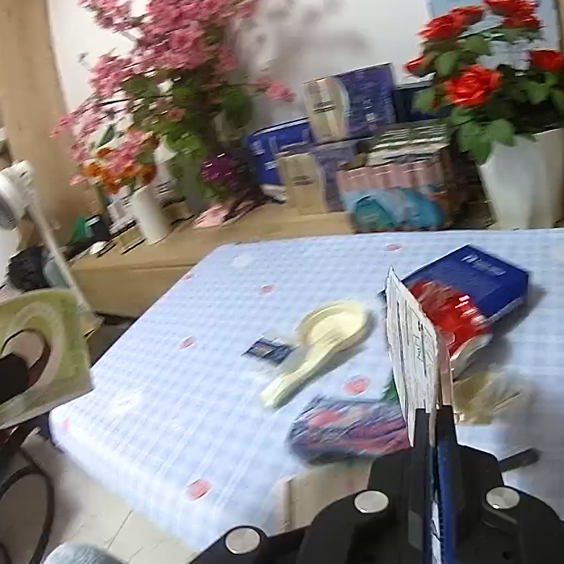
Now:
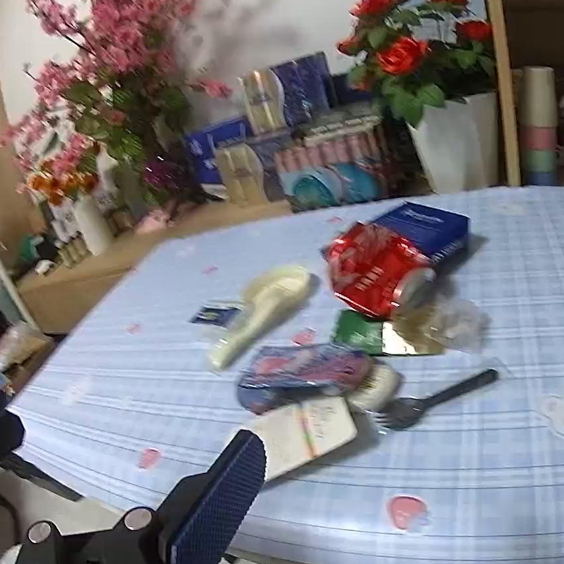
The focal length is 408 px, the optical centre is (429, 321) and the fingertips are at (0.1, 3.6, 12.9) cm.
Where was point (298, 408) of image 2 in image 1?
[346, 466]
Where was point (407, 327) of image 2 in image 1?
[459, 395]
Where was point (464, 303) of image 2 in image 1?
[516, 373]
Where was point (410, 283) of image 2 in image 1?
[466, 350]
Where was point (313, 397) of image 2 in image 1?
[362, 459]
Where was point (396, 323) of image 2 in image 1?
[448, 388]
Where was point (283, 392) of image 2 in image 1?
[333, 451]
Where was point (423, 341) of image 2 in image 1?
[473, 412]
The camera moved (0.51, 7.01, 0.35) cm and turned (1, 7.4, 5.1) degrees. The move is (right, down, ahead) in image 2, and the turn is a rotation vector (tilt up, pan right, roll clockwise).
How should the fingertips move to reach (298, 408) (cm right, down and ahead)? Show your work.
In image 1: (346, 466)
Lens distortion: too large to triangulate
Depth by eye ≈ 31.1 cm
Right of the camera ≈ -10.6 cm
Down from the camera ≈ 7.0 cm
Offset = (right, down, depth) − fingertips = (-10.6, 7.0, 31.1) − (0.1, 3.6, 12.9) = (-10.7, 3.4, 18.2) cm
Between the fingers? no
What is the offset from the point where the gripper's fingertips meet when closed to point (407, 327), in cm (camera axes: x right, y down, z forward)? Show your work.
In image 1: (459, 395)
Lens distortion: small
Corrected for the turn = (459, 395) rotated by (-1, -7.4, -5.1) degrees = (413, 402)
Disparity in y = 402 − 327 = 75 px
Pixels from centre = 402 − 321 = 81 px
Depth = (focal length × move down − pixels from centre × move ahead) / disparity = (408 × 7.01 − 81 × 0.35) / 75 = (2860.08 − 28.35) / 75 = 2831.73 / 75 = 37.8 cm
Right of the camera = (x − centre x) × depth / focal length = (407 − 429) × 37.8 / 408 = -2.0 cm
Down from the camera = (y − centre y) × depth / focal length = (327 − 321) × 37.8 / 408 = 0.6 cm
Offset = (right, down, depth) − fingertips = (-2.0, 0.6, 37.8) − (0.1, 3.6, 12.9) = (-2.1, -3.0, 24.9) cm
Between the fingers? no
